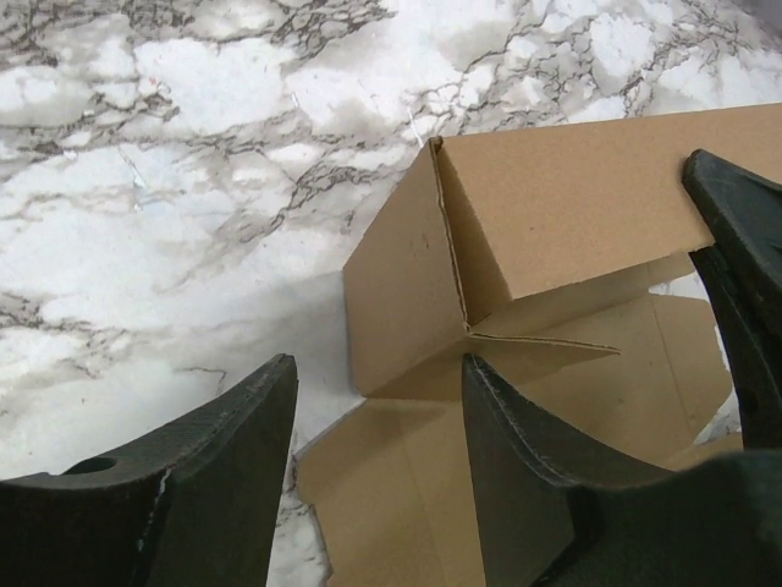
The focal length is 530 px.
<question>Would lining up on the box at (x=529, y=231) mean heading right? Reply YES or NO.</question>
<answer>YES</answer>
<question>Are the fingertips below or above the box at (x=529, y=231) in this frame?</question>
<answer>below</answer>
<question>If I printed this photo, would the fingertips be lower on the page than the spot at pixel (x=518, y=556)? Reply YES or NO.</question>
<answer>NO</answer>
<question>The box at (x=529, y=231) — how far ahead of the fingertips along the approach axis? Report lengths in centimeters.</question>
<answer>2.2 centimeters</answer>
